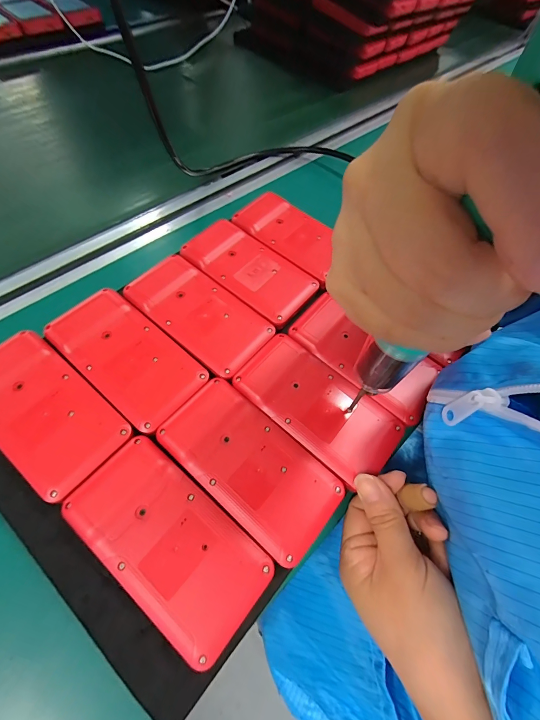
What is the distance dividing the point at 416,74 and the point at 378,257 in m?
0.82

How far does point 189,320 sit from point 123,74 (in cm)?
54.5

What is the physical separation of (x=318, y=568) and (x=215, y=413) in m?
0.16

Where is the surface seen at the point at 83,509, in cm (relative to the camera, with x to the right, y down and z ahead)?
(-10.9, 8.7, 19.0)

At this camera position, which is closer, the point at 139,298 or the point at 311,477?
the point at 311,477

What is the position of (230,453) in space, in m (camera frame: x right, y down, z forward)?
(-0.026, 0.062, 0.213)

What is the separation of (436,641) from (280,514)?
0.308ft

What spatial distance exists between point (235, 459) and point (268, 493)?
0.03m

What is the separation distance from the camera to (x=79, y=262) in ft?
1.03

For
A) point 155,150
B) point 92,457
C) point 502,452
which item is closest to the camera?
point 502,452

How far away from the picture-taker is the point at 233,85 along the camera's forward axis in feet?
2.09

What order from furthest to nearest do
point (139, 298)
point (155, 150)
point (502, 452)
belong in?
1. point (155, 150)
2. point (139, 298)
3. point (502, 452)

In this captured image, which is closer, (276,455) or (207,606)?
(207,606)

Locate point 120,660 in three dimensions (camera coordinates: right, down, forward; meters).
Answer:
(-0.080, 0.161, 0.175)

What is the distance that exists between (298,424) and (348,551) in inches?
3.26

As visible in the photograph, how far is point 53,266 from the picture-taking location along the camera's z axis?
0.31 m

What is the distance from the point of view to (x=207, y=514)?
19.6 centimetres

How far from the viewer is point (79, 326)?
0.25 m

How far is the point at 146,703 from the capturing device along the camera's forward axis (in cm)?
16.7

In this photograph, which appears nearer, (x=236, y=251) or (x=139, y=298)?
(x=139, y=298)

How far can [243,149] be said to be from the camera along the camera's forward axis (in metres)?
0.65

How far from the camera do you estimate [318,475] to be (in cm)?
21.3

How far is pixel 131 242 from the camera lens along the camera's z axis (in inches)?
13.01
